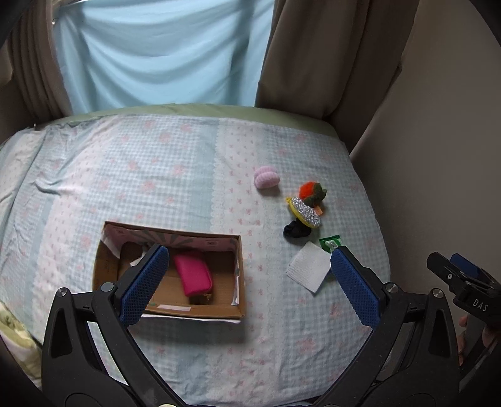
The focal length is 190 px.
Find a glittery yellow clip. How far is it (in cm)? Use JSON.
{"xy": [303, 212], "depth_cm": 47.3}
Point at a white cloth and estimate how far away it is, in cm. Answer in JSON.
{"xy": [308, 269], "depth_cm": 45.1}
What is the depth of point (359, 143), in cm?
87.5
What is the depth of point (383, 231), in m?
0.690
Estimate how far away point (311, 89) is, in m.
0.720
